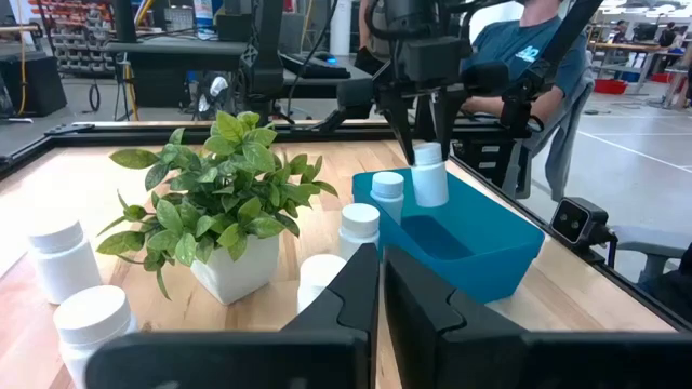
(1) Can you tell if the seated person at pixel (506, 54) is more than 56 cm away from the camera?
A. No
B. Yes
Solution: B
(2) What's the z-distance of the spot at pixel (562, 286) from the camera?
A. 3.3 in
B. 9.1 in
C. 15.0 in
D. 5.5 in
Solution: C
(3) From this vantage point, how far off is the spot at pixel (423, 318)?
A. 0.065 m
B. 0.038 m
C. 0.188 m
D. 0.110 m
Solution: A
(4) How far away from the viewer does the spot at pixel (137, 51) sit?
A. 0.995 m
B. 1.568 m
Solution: A
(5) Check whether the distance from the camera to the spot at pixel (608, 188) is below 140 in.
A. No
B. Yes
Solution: B
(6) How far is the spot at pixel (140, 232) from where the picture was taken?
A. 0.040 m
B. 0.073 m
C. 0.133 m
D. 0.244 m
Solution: D
